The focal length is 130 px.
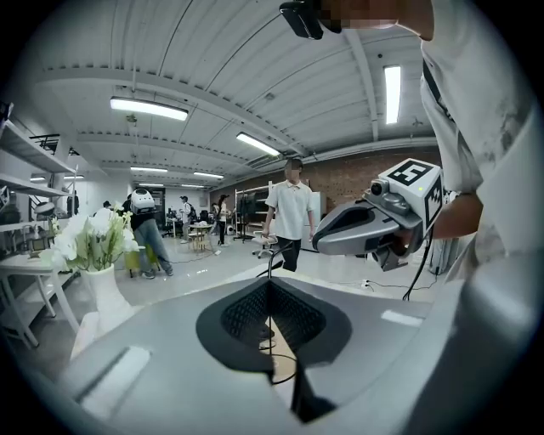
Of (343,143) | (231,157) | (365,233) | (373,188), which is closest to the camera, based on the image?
(365,233)

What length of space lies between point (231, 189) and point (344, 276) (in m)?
4.940

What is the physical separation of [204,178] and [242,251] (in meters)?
3.585

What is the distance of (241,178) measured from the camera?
509.0cm

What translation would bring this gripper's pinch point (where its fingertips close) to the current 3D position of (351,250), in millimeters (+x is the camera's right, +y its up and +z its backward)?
(90, 10, -17)

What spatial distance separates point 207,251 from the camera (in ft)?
10.240

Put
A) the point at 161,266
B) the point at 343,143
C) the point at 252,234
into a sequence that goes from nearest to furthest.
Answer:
the point at 161,266 < the point at 343,143 < the point at 252,234

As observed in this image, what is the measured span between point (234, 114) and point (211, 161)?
257.4cm

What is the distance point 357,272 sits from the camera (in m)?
1.791

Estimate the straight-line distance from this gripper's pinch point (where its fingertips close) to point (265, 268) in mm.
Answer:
540

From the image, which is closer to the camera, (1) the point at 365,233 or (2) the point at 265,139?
(1) the point at 365,233

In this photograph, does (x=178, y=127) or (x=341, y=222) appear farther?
(x=178, y=127)

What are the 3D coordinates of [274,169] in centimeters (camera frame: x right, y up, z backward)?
(29.0, 153.3, -436.8)

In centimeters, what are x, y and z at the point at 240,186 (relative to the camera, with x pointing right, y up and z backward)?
(-114.2, 115.3, -548.2)

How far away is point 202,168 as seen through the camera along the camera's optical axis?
14.530ft

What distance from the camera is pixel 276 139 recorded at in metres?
2.850

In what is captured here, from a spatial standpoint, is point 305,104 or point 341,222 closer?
point 341,222

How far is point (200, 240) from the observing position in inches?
125.06

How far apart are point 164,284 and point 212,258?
4.060ft

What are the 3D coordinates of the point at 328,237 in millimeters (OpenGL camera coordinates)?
(73, -29, -138)

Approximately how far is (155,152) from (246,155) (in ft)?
8.938

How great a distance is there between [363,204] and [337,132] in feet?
10.541

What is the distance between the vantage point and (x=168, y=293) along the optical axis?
128.8cm

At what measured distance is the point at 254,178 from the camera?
4966 mm

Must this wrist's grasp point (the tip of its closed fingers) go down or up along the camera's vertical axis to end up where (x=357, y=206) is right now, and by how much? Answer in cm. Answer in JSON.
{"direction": "up", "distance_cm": 6.2}

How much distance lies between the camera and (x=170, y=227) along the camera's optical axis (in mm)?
4612

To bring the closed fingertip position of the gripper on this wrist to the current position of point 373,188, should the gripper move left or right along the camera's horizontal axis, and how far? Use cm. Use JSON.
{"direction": "right", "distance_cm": 14.9}
